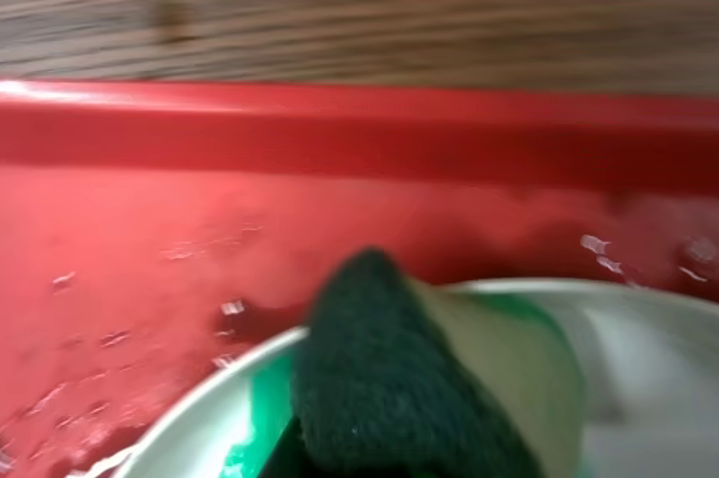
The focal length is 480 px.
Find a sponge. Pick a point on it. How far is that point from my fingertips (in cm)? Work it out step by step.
Where the fingertips would meet: pixel (332, 436), depth: about 9.5 cm
Sponge: pixel (436, 381), depth: about 8.2 cm
Ahead = object depth - fingertip depth = 8.2 - 9.5 = -1.3 cm
Right of the fingertips: about 1.8 cm
Down from the fingertips: about -1.4 cm
Distance = sqrt(ahead^2 + right^2 + down^2) = sqrt((-1.3)^2 + 1.8^2 + (-1.4)^2) = 2.6 cm
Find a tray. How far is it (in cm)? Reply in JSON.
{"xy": [115, 222], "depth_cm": 10.0}
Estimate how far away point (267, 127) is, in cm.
8.3
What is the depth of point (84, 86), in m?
0.084
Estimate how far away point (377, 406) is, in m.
0.081
